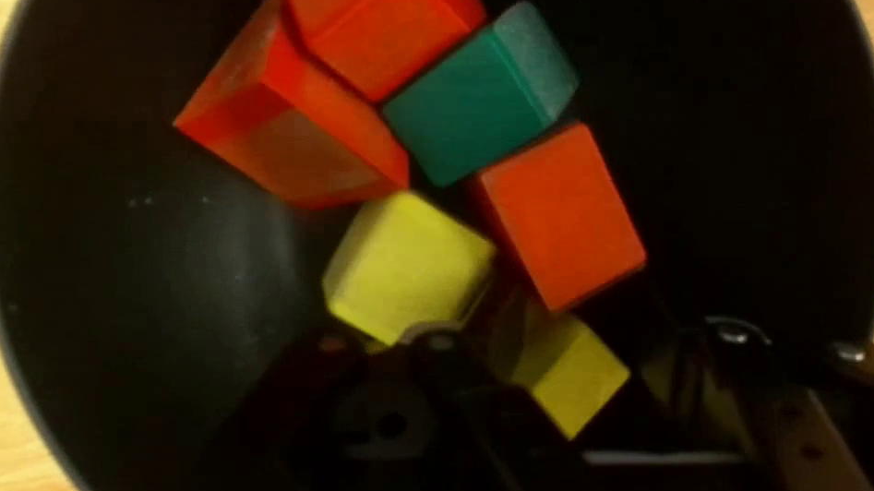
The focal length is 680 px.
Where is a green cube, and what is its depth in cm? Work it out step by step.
Location: (474, 103)
Edges: (451, 52), (521, 149)
Apparent size = √((521 - 451)² + (149 - 52)²) = 120 px
Actual size ≈ 2.4 cm
Distance = focal length × actual size / apparent size = 680 × 2.4 / 120 = 13.6 cm
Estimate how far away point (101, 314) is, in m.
0.13
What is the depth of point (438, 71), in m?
0.13
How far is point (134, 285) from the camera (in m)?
0.14
